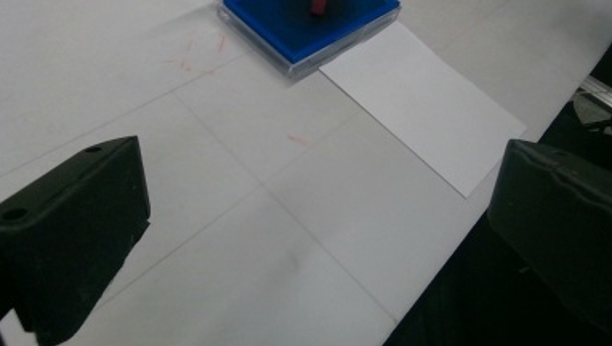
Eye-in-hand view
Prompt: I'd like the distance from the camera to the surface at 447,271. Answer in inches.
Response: That's 9.1 inches.

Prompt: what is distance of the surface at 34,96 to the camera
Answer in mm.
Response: Estimated at 209 millimeters.

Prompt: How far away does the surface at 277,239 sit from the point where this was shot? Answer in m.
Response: Around 0.193 meters.

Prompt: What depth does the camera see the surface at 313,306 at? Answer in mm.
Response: Around 178 millimeters.

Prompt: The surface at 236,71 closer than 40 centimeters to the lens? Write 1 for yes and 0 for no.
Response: 1

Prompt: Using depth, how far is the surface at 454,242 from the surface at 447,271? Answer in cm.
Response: Close to 2.8 centimeters.

